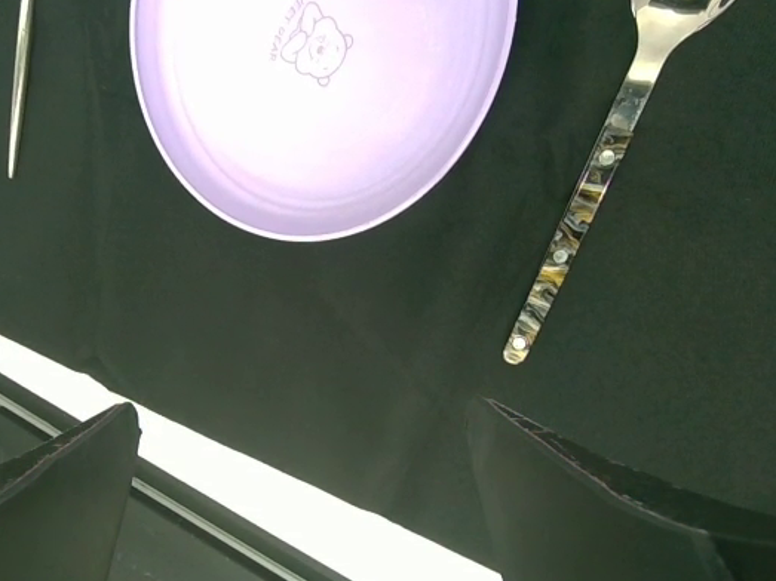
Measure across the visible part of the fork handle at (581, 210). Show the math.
Physical size: about 13.9 cm
Endpoints: (512, 364), (644, 74)
Apparent size = sqrt((644 - 512)^2 + (364 - 74)^2) = 319 px
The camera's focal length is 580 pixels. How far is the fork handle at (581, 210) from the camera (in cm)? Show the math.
Distance = focal length * physical size / apparent size = 580 * 13.9 / 319 = 25.3 cm
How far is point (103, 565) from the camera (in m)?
0.12
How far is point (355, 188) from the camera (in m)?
0.30
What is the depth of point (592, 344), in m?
0.28
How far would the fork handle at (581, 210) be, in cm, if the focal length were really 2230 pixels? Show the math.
Distance = focal length * physical size / apparent size = 2230 * 13.9 / 319 = 97.2 cm
